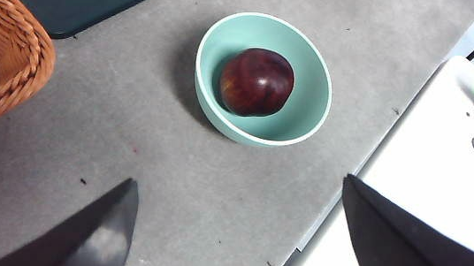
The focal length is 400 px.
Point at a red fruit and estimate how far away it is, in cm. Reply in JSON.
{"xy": [257, 78], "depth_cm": 32.3}
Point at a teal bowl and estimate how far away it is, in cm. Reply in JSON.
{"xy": [241, 31], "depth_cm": 36.8}
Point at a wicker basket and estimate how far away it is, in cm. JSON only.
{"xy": [3, 50], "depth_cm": 27.8}
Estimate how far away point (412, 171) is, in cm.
40.7
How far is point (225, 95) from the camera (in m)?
0.34
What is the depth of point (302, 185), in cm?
36.1
